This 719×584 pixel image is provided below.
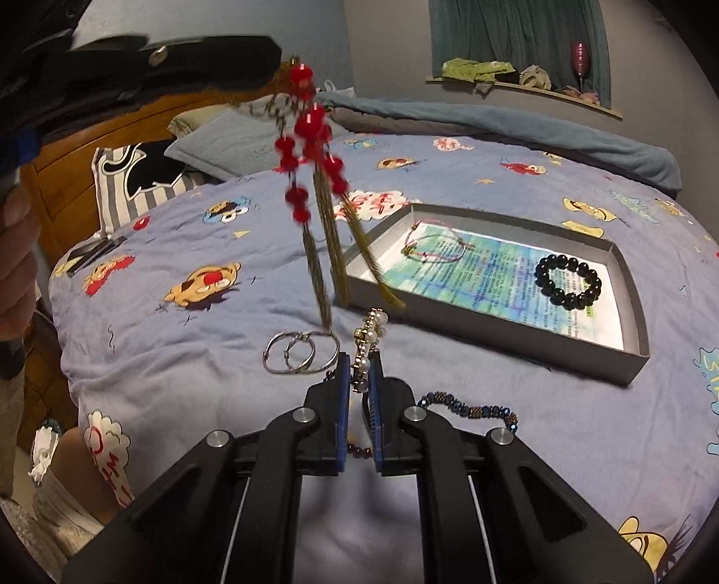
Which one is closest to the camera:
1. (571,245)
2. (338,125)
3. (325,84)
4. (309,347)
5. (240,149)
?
(309,347)

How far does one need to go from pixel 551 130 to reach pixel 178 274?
49.64 inches

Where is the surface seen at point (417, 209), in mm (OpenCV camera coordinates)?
(86, -121, 370)

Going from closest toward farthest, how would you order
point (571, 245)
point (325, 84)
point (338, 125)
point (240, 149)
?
point (571, 245), point (240, 149), point (338, 125), point (325, 84)

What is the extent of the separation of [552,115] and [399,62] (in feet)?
4.23

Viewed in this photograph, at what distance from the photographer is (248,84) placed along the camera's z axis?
6.7cm

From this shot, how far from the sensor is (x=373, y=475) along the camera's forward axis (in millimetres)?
140

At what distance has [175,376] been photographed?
0.700ft

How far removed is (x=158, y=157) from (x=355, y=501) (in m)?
1.13

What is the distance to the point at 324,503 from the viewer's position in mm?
128

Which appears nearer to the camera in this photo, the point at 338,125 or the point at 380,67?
the point at 338,125

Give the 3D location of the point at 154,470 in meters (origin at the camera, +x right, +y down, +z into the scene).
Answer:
(-0.159, 0.138, 0.140)

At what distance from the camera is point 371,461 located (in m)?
0.15

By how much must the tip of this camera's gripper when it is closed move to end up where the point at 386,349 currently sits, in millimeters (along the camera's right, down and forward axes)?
(23, 7, 86)

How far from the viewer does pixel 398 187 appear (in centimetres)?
51.4

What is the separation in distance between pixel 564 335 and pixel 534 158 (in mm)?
830

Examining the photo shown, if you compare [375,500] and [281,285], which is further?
[281,285]

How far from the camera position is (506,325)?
0.573ft

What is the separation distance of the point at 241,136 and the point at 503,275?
912 mm

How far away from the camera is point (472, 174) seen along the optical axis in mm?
556

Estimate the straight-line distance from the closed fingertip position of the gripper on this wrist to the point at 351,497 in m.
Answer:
0.08

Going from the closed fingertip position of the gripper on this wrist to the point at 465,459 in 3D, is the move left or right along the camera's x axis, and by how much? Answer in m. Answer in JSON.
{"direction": "right", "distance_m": 0.030}

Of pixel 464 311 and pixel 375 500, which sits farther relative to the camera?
pixel 464 311

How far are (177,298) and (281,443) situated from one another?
319mm

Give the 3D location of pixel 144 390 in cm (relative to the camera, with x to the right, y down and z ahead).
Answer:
(-20.7, 9.4, 20.1)

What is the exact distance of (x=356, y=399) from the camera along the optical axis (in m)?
0.19

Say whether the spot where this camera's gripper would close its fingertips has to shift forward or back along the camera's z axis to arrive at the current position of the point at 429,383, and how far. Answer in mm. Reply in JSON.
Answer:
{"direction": "forward", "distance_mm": 56}
